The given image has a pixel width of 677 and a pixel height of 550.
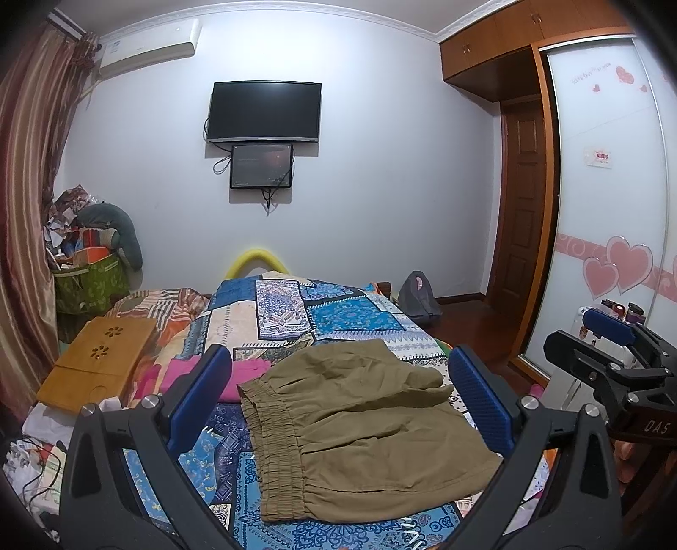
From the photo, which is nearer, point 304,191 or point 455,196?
point 304,191

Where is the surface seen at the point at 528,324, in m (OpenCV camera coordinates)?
(1.104, 0.300, 1.198)

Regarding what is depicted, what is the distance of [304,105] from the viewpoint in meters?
1.425

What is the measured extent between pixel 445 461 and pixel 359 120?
6.227 ft

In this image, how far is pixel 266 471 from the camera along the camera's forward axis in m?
0.245

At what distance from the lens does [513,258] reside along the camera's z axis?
1.948m

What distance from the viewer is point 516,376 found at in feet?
4.035

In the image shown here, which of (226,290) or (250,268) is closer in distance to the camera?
(226,290)

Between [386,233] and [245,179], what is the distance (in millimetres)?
1094

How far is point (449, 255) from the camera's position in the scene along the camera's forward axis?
2181mm

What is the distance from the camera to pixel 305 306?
2.921ft

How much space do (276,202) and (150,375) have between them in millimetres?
1370

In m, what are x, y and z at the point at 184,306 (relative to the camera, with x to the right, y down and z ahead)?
(-0.692, 0.149, 1.009)

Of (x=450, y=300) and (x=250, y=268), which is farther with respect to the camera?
(x=450, y=300)

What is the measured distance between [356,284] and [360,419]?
1.640 metres

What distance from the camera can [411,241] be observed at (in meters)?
2.021

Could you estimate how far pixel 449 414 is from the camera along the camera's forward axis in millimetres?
406
